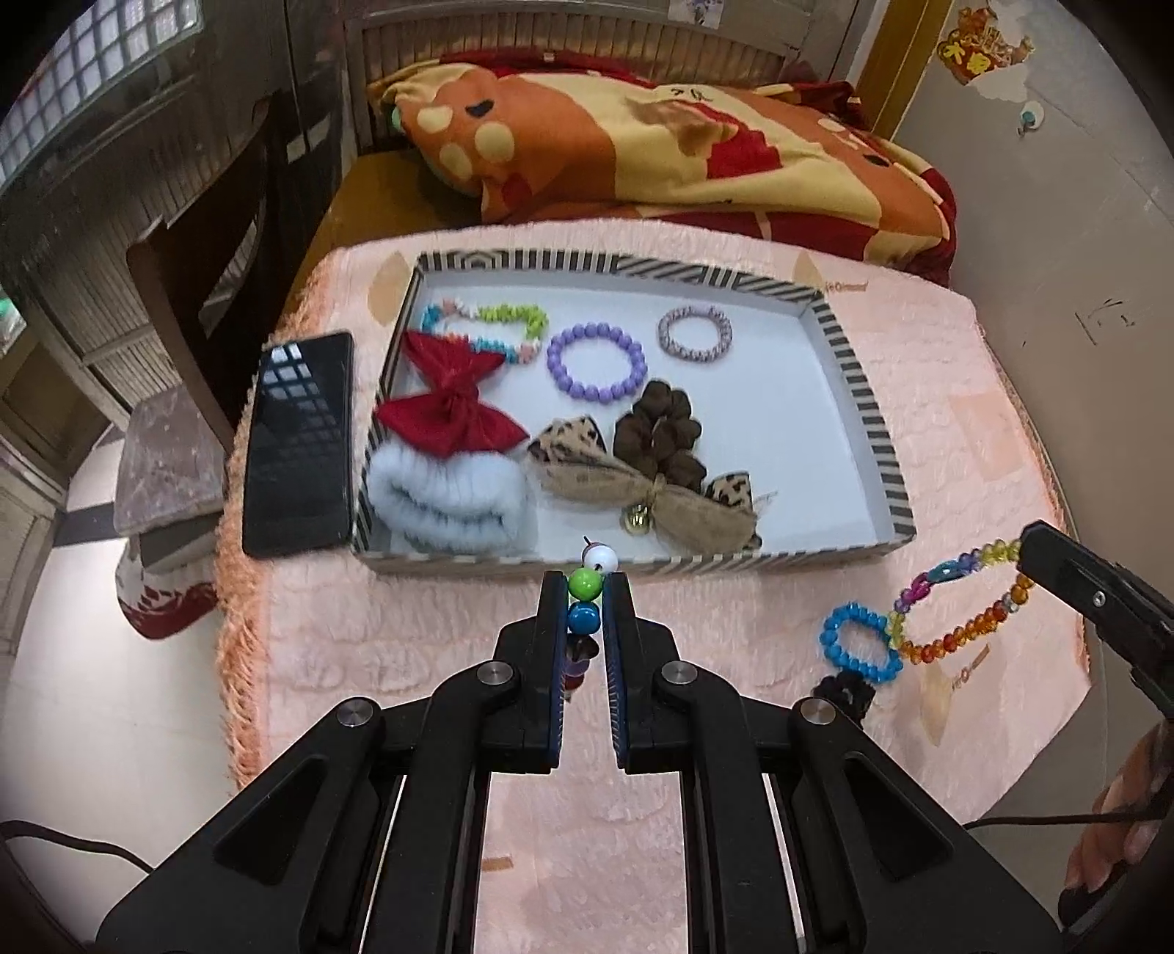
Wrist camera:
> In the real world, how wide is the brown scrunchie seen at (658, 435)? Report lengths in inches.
About 1.8 inches across.
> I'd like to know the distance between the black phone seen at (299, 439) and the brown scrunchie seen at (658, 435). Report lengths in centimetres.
Just about 21.9 centimetres.
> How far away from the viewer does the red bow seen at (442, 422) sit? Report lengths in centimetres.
That's 22.0 centimetres.
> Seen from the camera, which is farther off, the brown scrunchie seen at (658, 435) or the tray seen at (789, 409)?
It would be the tray.
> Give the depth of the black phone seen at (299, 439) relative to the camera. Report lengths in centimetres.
It's roughly 24.2 centimetres from the lens.
